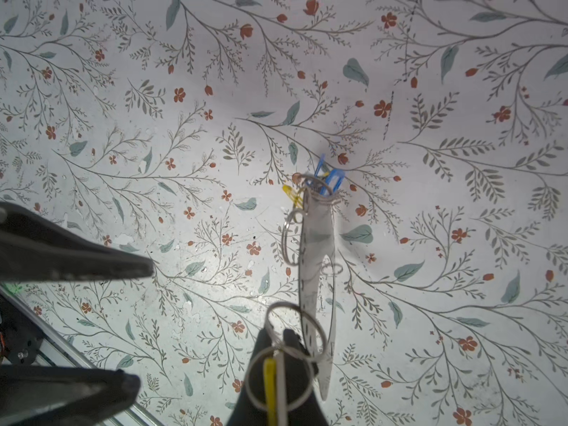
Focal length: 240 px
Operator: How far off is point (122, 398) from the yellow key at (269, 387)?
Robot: 2.8 inches
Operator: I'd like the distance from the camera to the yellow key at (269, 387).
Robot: 2.6 inches
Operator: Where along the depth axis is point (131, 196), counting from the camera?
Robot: 12.2 inches
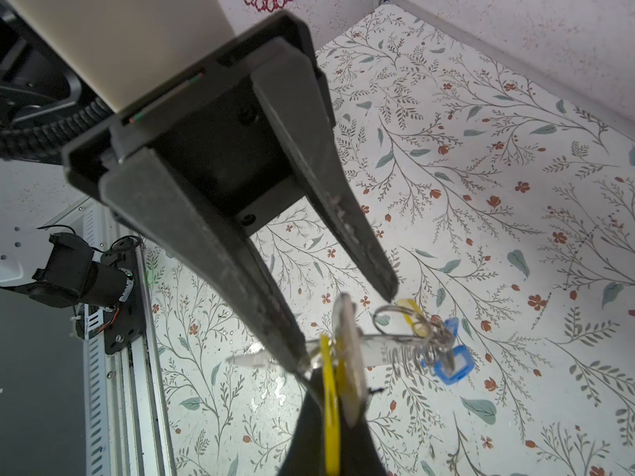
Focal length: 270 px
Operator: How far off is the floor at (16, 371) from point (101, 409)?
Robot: 9.2 inches
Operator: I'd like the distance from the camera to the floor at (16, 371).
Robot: 20.4 inches
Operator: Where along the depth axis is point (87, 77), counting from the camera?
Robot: 3.6 inches
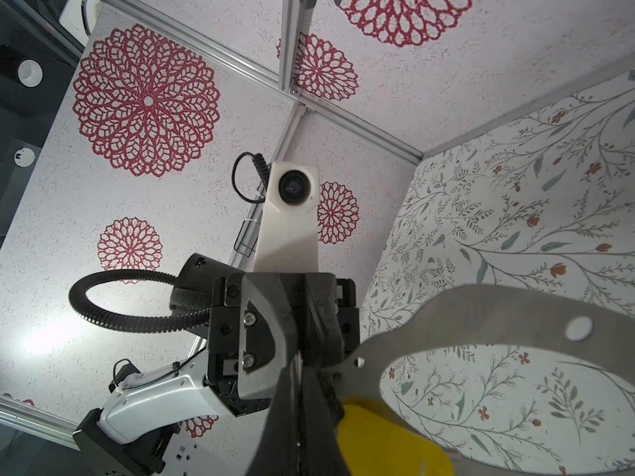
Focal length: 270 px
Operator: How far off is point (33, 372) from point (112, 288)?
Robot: 11.3 inches
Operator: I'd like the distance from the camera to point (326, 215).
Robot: 30.8 inches
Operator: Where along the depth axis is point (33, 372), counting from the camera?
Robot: 26.0 inches
